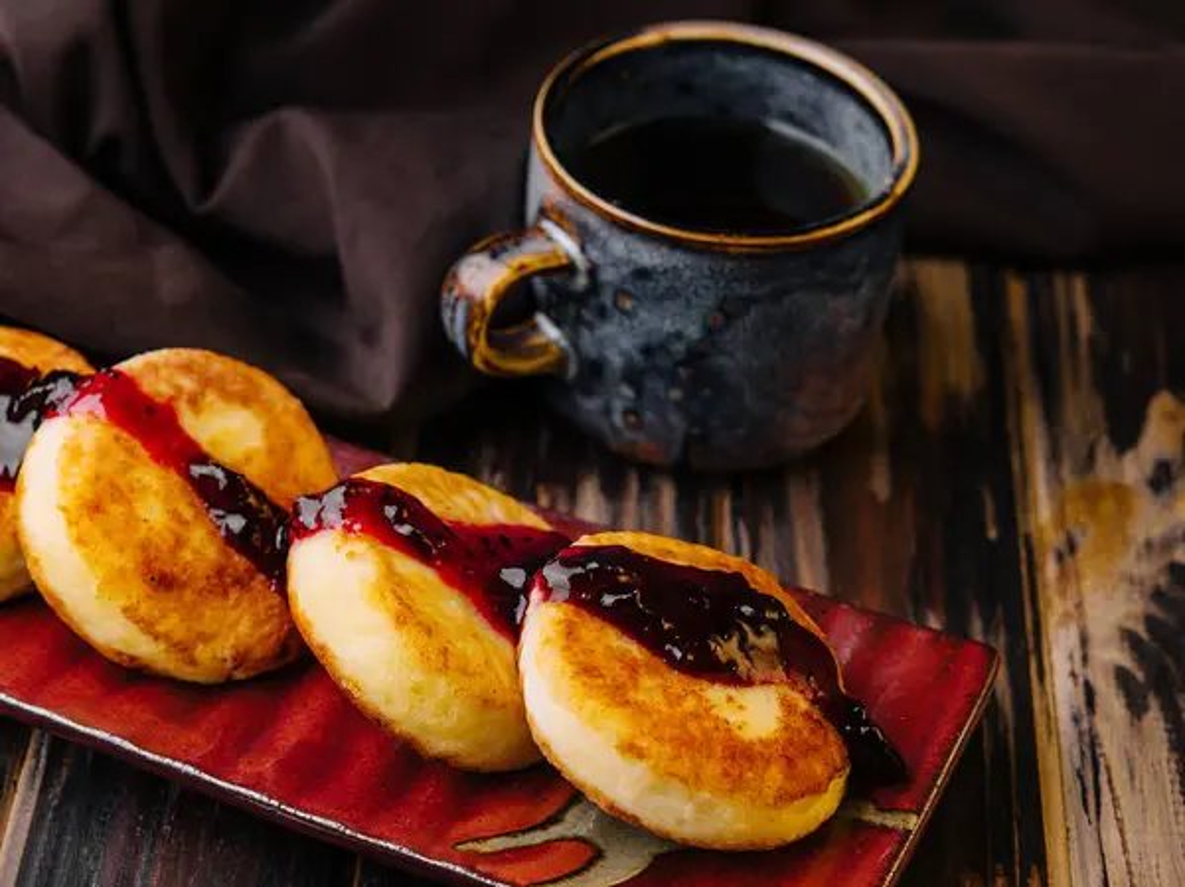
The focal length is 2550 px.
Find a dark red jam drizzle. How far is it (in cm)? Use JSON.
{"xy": [717, 637], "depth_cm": 48.5}
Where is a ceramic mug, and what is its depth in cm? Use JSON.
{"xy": [696, 287], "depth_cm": 54.5}
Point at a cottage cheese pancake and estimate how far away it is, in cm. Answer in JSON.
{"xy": [682, 692], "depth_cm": 47.3}
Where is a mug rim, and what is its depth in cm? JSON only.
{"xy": [757, 40], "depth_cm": 58.7}
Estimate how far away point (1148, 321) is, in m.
0.653
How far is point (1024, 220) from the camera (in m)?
0.656
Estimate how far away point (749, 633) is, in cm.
48.9
